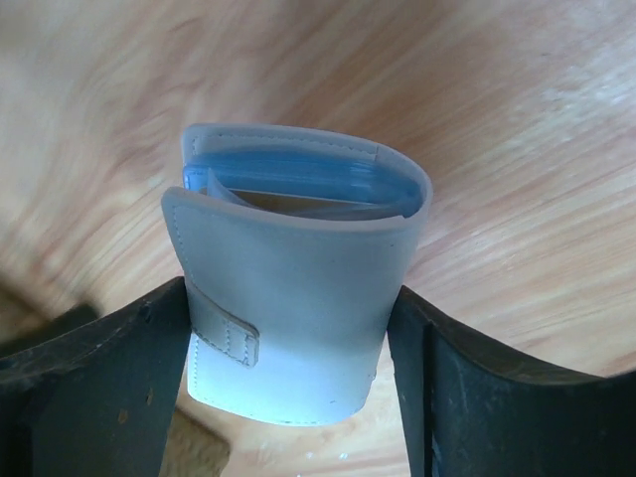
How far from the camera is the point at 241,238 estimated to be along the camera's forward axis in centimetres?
10.5

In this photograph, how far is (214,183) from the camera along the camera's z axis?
0.416 feet

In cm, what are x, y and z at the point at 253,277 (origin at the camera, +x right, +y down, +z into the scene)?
(-1.7, 1.0, 11.1)

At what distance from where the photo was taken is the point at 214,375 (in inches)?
5.41

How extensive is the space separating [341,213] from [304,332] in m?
0.036

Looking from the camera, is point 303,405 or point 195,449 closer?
point 303,405

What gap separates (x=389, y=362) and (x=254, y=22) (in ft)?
0.562

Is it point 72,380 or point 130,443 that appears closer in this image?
point 72,380

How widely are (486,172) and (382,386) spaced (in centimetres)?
13.8

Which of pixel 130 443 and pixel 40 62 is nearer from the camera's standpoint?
pixel 130 443

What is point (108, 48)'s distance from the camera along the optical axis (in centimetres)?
16.1

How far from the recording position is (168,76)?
6.37 inches

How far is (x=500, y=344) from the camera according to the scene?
8.9 centimetres

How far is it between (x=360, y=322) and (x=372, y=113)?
0.074m

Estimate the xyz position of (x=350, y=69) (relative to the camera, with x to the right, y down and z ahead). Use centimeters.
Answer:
(1.1, -5.7, 14.4)

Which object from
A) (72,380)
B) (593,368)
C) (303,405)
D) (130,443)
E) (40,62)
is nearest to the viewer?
(72,380)

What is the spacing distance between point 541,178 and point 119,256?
205 mm

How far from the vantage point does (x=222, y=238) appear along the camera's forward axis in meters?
0.107

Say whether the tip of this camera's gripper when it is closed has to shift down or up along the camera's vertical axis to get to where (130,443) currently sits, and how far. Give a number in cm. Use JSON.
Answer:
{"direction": "down", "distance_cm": 2.9}

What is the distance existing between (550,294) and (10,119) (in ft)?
0.827

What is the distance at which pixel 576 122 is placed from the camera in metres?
0.137

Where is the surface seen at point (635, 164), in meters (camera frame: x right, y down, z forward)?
(0.103, -0.024, 0.140)

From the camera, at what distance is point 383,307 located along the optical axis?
12.6cm

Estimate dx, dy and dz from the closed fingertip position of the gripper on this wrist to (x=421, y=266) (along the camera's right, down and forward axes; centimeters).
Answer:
(5.5, -0.5, 3.5)

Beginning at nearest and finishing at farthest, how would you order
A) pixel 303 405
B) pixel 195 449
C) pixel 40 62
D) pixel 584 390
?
1. pixel 584 390
2. pixel 303 405
3. pixel 40 62
4. pixel 195 449

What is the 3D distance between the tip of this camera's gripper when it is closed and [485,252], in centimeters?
8.2

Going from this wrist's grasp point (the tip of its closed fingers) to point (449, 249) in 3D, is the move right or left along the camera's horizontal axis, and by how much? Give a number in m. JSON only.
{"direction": "right", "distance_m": 0.064}
